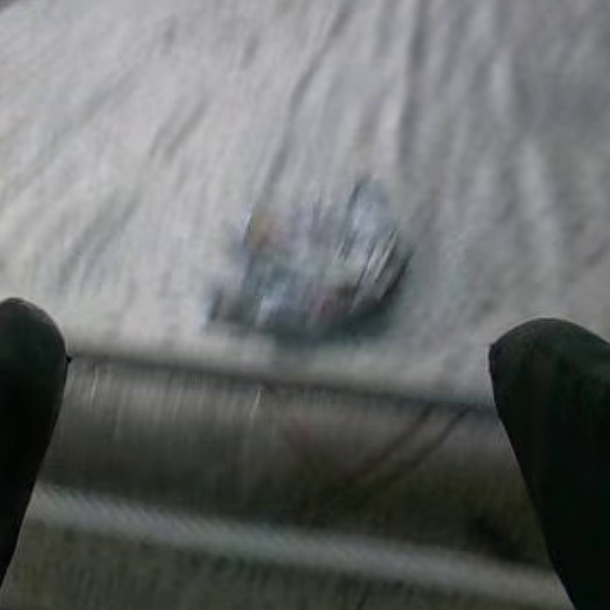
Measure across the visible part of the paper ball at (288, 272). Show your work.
Actual span ≈ 7.6 cm
Opposite edges: (210, 293), (403, 242)
Span in pixels = sqrt((403 - 210)^2 + (293 - 242)^2) = 200 px
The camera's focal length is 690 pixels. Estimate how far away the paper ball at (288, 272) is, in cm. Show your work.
Distance = focal length * actual span / span in pixels = 690 * 7.6 / 200 = 26.2 cm
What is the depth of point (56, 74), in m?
0.439
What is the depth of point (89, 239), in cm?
29.2
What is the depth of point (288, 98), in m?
0.362
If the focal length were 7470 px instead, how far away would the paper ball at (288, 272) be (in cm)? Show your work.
Distance = focal length * actual span / span in pixels = 7470 * 7.6 / 200 = 283.9 cm
